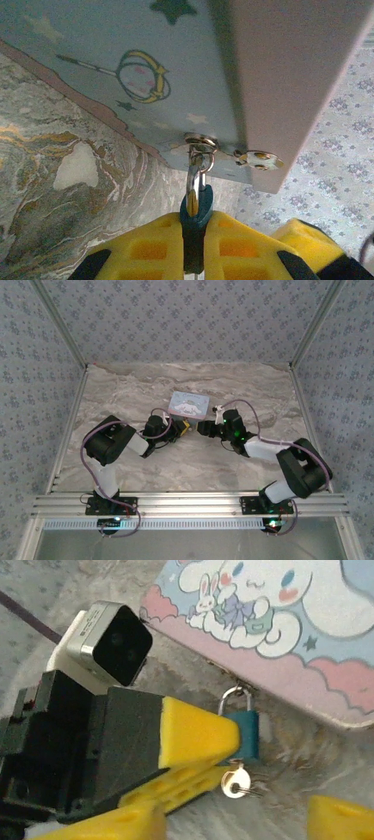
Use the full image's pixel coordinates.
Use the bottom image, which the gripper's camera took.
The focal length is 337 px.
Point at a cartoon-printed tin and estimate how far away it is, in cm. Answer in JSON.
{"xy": [325, 594], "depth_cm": 12.8}
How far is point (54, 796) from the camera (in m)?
0.16
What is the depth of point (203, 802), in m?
0.22
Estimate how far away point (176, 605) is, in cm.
19.0
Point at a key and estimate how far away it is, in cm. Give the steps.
Pixel: (235, 783)
Opposite edges: (222, 791), (249, 776)
Size in pixels = sqrt((249 - 222)^2 + (791 - 776)^2) = 31 px
Real size ≈ 1.5 cm
Distance from the camera = focal length * real size / size in pixels = 337 * 1.5 / 31 = 16.3 cm
